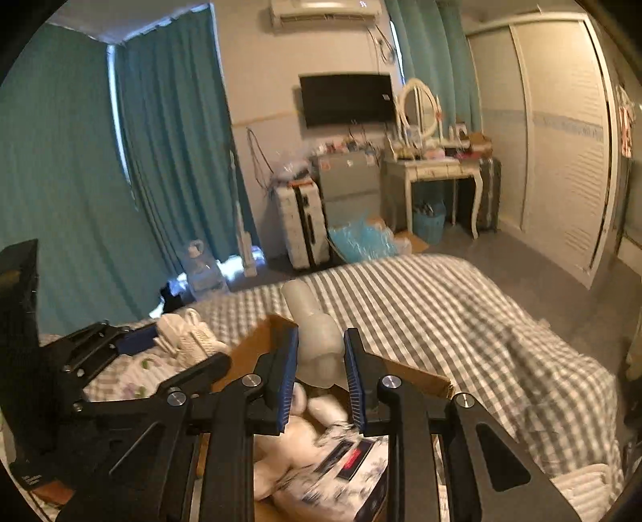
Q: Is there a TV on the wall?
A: Yes, a black one.
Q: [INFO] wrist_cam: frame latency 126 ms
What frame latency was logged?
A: The logged frame latency was 126 ms.
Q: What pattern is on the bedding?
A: It has a checked pattern in grey and white.
Q: What's the depth of the point at (220, 129) in this frame? (Unit: meters)
A: Approximately 1.57 meters.
Q: Quick one: depth of the point at (317, 337)? (Unit: meters)
A: Approximately 0.12 meters.
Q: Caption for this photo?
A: Robot gripper over a box in a bedroom
